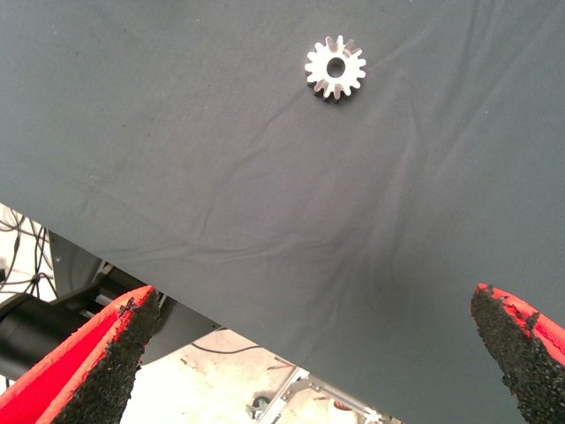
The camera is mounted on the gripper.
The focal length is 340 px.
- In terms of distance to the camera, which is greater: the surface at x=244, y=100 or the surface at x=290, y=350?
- the surface at x=290, y=350
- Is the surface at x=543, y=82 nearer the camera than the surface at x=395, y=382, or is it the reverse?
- the surface at x=543, y=82
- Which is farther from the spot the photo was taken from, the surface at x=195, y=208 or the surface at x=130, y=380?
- the surface at x=195, y=208
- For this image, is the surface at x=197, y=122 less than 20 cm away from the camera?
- no
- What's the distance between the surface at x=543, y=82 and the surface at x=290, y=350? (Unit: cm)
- 37.0 cm
